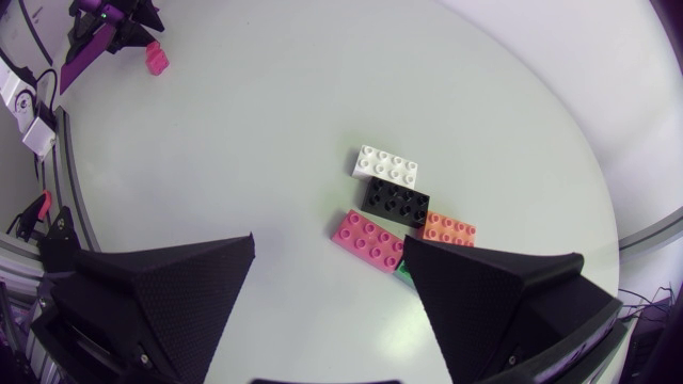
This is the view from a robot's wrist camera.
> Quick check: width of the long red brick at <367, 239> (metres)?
Probably around 0.033 metres.
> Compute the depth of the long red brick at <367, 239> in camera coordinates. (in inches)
It's 8.2 inches away.
